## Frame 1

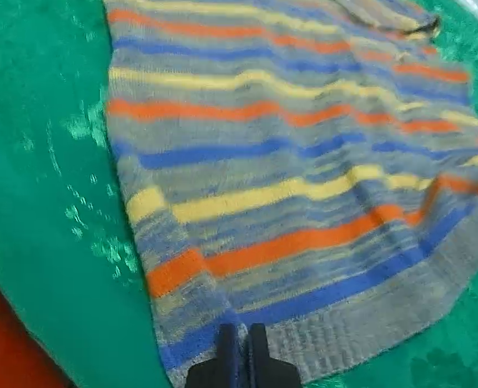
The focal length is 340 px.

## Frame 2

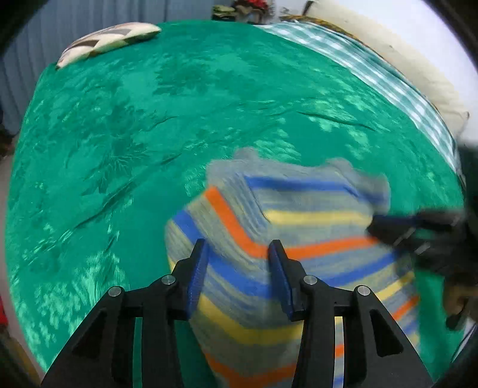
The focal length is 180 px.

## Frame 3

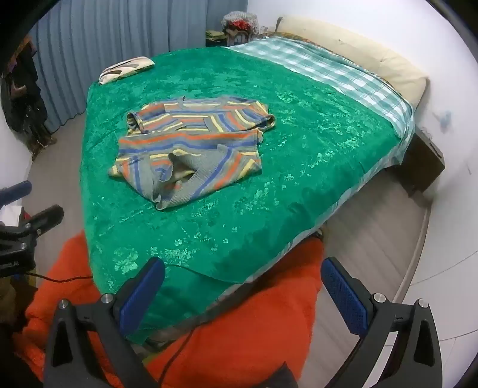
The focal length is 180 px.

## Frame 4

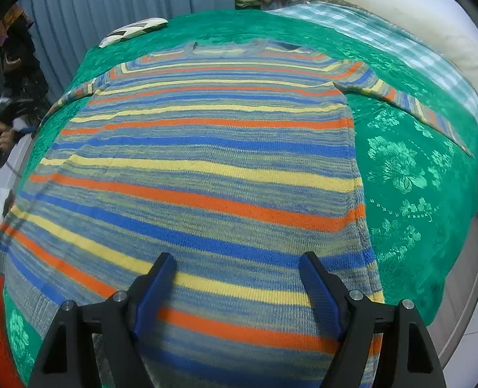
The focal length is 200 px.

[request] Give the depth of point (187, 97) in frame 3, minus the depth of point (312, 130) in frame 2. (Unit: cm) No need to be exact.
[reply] 35 cm
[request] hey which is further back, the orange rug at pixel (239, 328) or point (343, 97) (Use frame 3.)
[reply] Point (343, 97)
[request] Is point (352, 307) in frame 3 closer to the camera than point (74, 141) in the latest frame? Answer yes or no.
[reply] Yes
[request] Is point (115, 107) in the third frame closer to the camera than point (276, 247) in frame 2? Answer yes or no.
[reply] No
